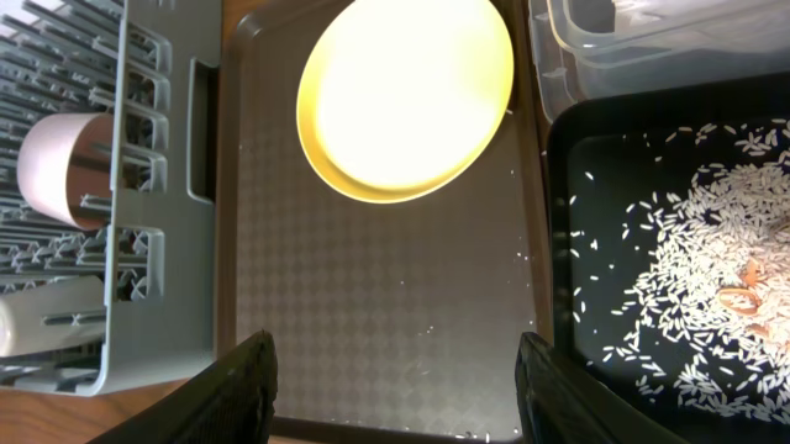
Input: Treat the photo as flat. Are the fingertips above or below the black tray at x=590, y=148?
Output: The fingertips appear below the black tray at x=590, y=148 in the photo.
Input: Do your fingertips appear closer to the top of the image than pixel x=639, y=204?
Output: No.
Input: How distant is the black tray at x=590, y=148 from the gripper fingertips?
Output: Around 23.0 centimetres to the black tray at x=590, y=148.
